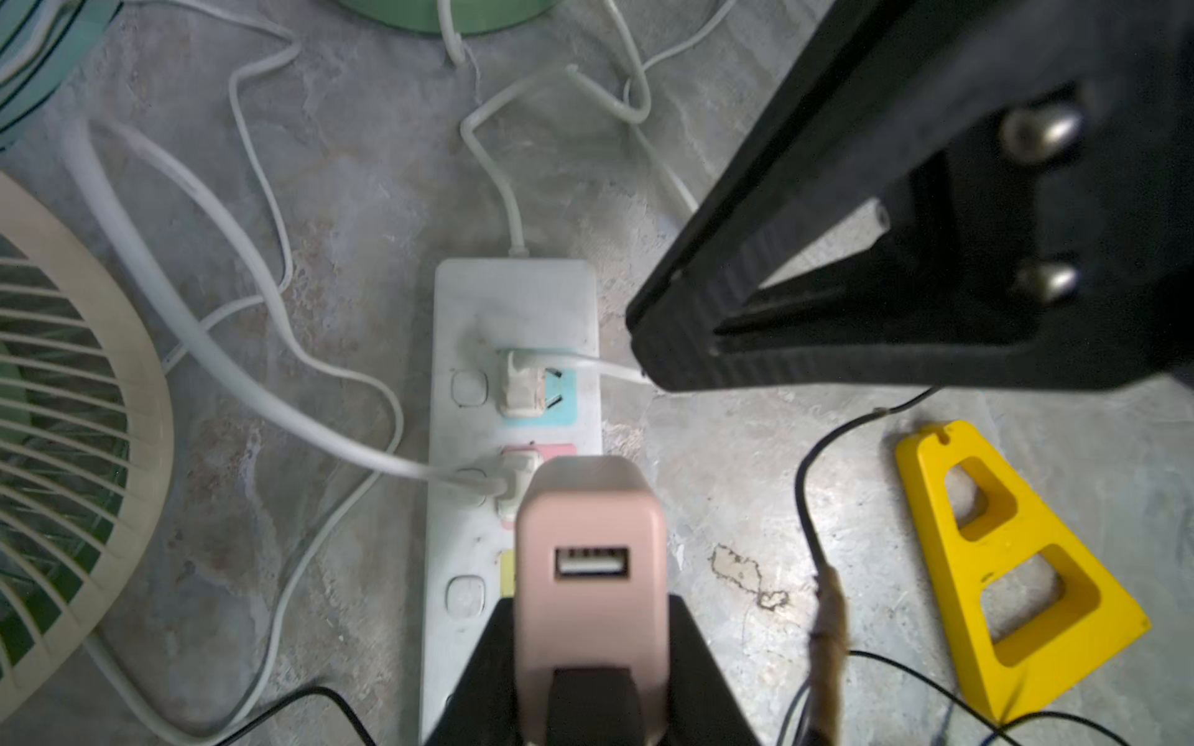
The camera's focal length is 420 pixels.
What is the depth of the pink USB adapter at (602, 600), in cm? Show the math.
Real size ~ 2.5 cm
Endpoints: (514, 600), (667, 600)
Size in pixels = 667 - 514 = 153 px
Distance = focal length * real size / size in pixels = 420 * 2.5 / 153 = 6.9 cm
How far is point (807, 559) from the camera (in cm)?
21.8
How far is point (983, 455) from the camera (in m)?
0.219
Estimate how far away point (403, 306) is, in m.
0.223
